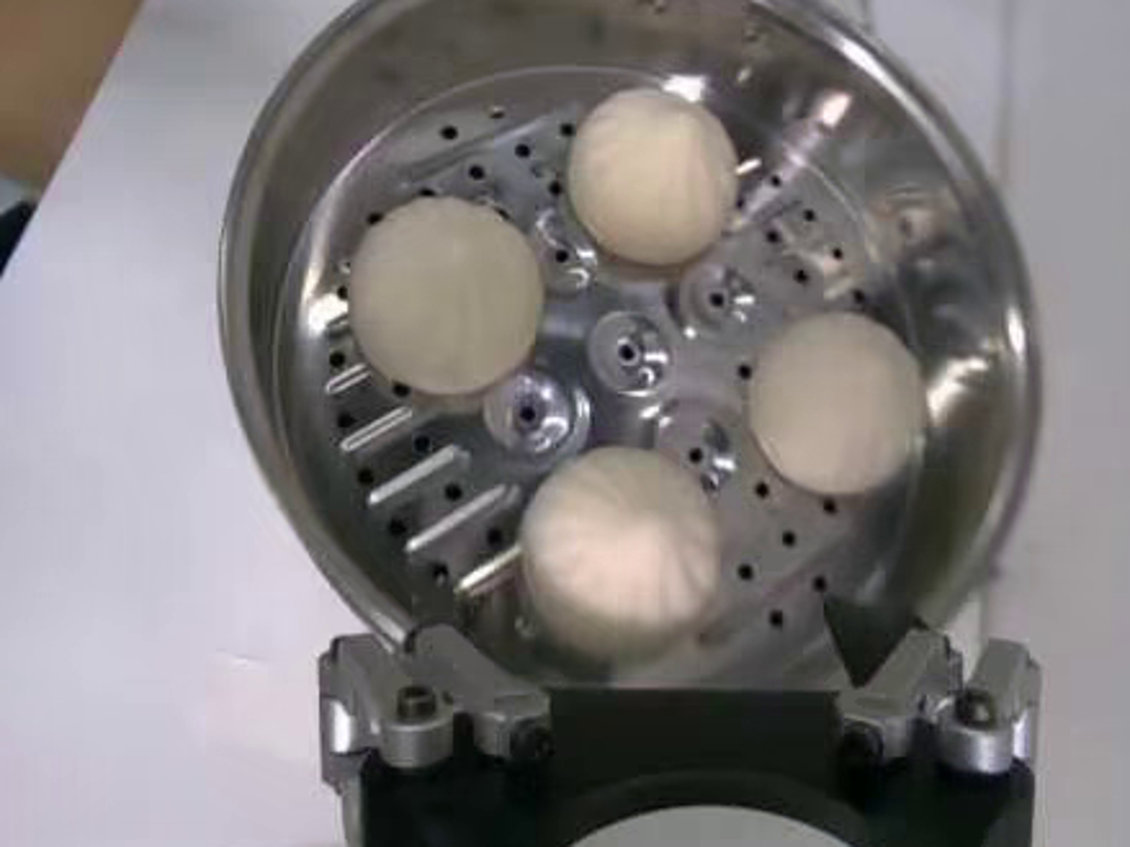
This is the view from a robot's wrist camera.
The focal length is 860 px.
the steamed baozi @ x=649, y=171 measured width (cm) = 7
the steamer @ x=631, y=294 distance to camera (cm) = 37
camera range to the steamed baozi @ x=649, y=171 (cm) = 34
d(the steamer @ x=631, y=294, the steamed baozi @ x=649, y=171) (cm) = 5
